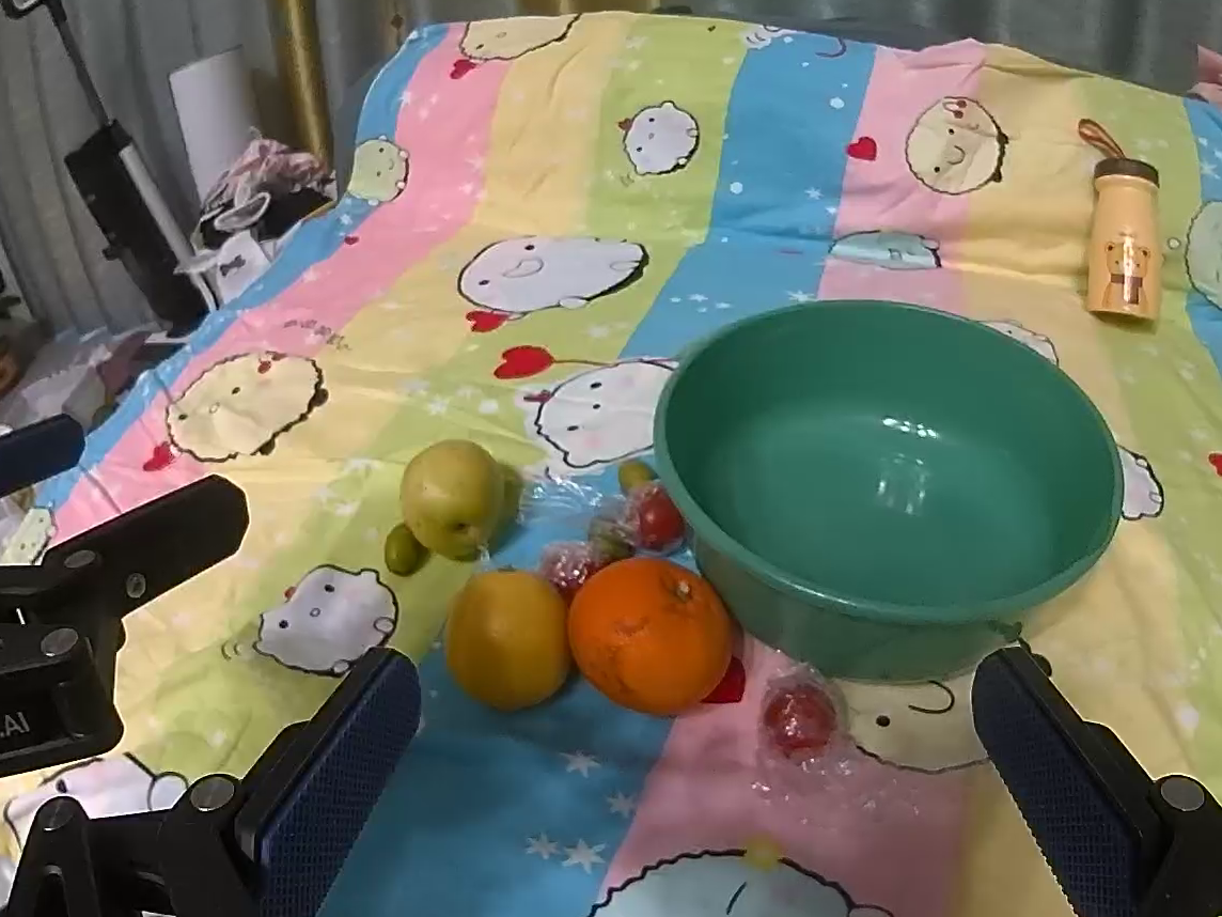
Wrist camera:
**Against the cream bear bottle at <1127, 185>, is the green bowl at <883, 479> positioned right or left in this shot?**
left

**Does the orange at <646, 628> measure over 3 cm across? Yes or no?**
Yes.

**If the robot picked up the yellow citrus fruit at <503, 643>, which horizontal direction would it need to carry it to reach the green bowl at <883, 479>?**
right

